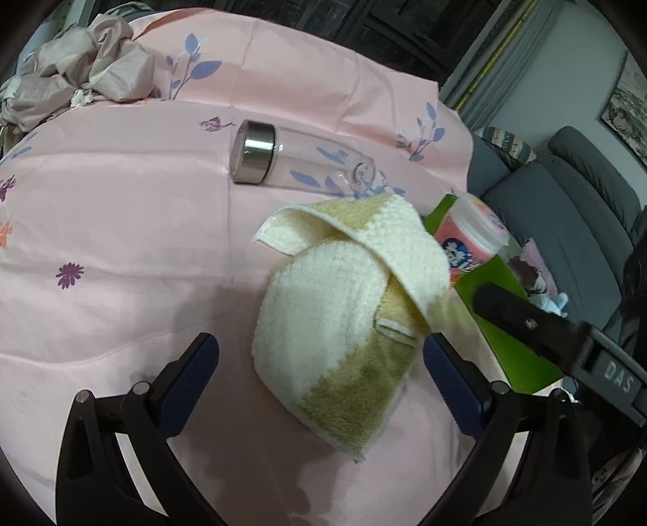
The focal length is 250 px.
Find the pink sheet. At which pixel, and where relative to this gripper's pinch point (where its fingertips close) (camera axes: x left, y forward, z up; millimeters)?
(121, 243), offset (149, 7, 51)

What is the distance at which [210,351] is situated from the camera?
0.312 ft

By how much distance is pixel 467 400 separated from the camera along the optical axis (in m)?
0.064

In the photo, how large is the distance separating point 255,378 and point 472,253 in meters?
0.200

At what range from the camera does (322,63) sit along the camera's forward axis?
0.403 m

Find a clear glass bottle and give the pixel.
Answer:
[300,161]

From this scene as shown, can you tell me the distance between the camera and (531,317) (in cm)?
8.0

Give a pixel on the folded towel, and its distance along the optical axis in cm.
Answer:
(343, 307), 16.3 cm

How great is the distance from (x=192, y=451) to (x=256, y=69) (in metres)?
0.555

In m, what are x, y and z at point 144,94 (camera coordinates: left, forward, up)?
(0.315, 0.266, 0.299)

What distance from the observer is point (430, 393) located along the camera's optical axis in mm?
168

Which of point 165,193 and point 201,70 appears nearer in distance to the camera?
point 165,193

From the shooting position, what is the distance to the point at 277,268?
0.190 metres

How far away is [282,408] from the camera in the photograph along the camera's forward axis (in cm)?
12.5

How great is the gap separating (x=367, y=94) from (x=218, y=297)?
1.827 ft

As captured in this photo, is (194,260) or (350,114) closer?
(194,260)

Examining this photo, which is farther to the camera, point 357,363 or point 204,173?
point 204,173

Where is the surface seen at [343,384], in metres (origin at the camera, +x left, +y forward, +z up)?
(-0.012, 0.142, -0.074)

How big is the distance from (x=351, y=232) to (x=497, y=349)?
0.768ft

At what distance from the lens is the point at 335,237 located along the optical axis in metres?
0.171
